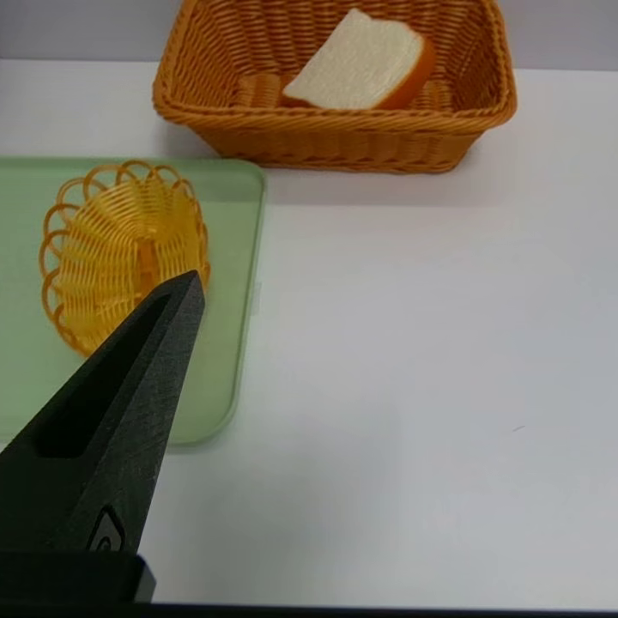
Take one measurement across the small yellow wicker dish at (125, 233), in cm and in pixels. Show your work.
Real size: about 12.6 cm
Edges: (42, 287), (198, 202)
Apparent size = sqrt((198 - 42)^2 + (287 - 202)^2) = 178 px
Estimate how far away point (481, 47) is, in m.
0.512
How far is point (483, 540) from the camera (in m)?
0.351
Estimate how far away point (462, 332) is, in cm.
43.0
